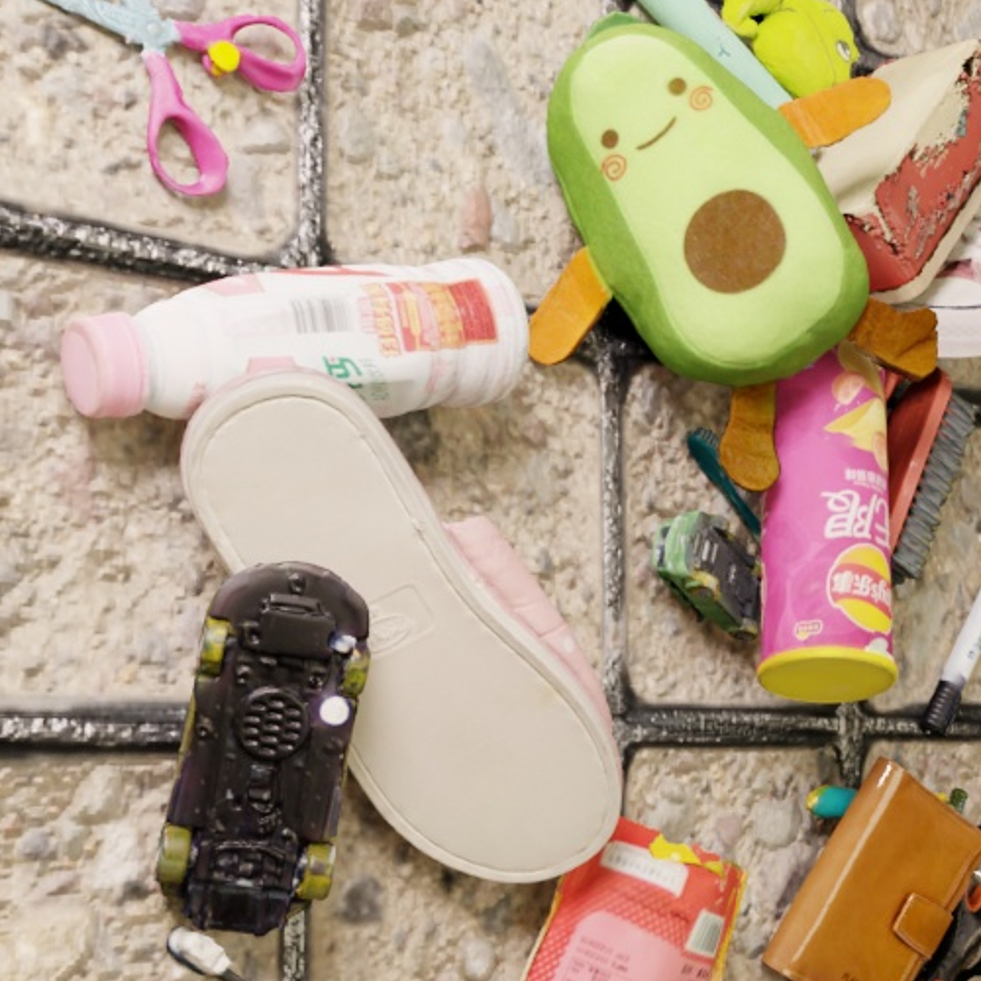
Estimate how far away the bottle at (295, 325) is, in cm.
76.7
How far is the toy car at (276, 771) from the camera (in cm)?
73.0
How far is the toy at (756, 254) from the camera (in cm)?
90.2
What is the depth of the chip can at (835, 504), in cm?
95.1
